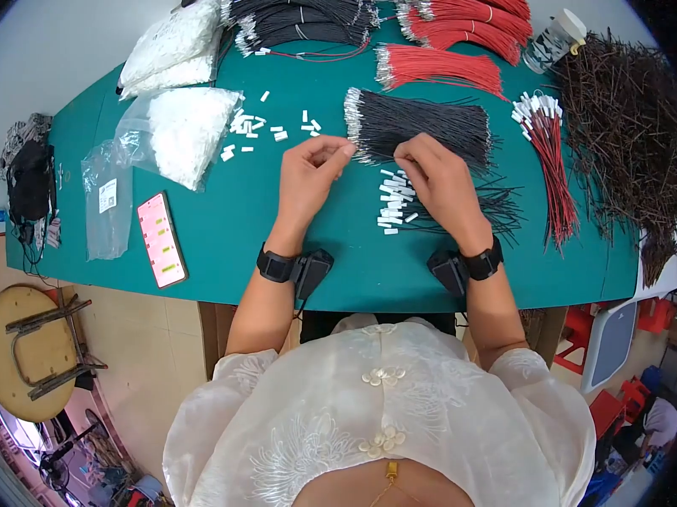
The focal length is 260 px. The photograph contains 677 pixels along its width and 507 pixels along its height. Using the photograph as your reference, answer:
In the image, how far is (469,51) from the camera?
31.5cm

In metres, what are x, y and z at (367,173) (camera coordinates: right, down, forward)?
(0.042, -0.113, 0.357)

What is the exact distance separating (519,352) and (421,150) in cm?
28.5

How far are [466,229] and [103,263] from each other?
2.109 feet

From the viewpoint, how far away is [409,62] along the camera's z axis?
1.044 feet

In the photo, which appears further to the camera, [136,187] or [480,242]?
[136,187]

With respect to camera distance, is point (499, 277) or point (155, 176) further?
point (155, 176)

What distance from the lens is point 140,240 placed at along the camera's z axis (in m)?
0.374

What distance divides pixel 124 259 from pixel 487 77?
74.1cm

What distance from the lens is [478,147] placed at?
1.081 feet

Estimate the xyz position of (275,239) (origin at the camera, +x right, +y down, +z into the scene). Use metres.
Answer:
(-0.074, -0.016, 0.300)

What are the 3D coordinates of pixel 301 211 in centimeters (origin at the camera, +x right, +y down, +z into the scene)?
(-4.1, -4.7, 28.6)

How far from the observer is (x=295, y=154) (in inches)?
10.93

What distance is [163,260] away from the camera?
1.237ft

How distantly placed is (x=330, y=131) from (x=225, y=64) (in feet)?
0.842

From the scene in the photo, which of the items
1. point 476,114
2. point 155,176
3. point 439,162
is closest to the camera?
point 439,162

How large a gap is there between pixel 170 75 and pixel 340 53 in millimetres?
316

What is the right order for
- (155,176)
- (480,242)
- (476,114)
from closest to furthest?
(480,242) → (476,114) → (155,176)

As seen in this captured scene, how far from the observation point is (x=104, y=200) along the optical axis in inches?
14.86

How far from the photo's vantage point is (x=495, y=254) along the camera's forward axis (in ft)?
0.912

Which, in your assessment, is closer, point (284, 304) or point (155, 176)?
point (284, 304)

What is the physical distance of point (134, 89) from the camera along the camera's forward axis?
32.1cm

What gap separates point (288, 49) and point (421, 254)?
16.14 inches
